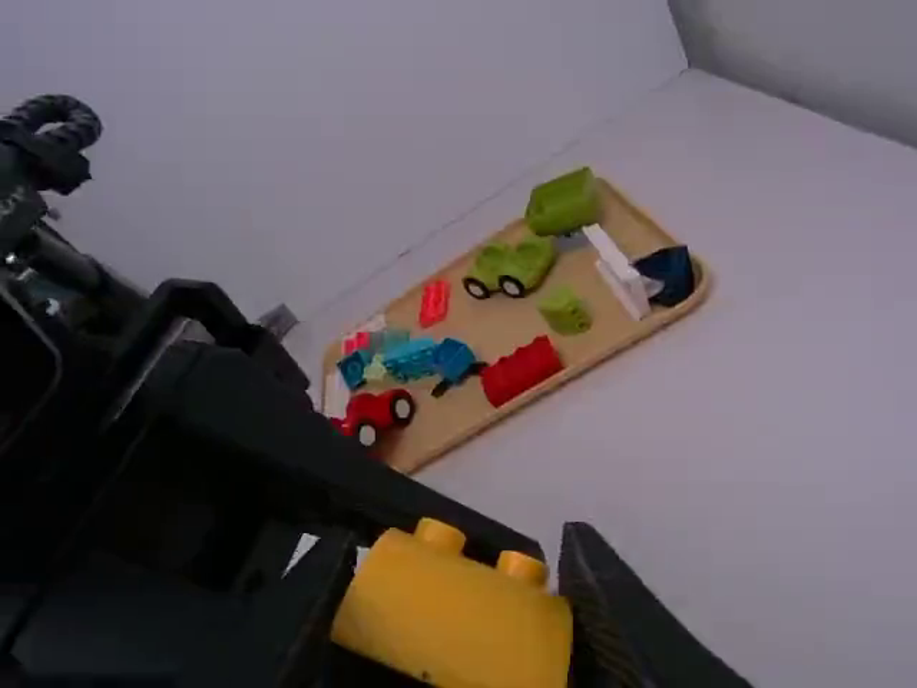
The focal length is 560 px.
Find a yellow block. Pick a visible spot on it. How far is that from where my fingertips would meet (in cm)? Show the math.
Where the fingertips would meet: pixel (464, 556), depth ≈ 9.5 cm
Yellow block: pixel (452, 618), depth ≈ 8.0 cm
Forward = object depth − fingertip depth = 8.0 − 9.5 = -1.5 cm
Right of the fingertips ≈ -0.2 cm
Down from the fingertips ≈ 0.3 cm
Straight-line distance = √(forward² + right² + down²) = √((-1.5)² + (-0.2)² + 0.3²) = 1.5 cm
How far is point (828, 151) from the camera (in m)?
0.457
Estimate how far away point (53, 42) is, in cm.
60.2
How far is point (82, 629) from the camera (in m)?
0.092
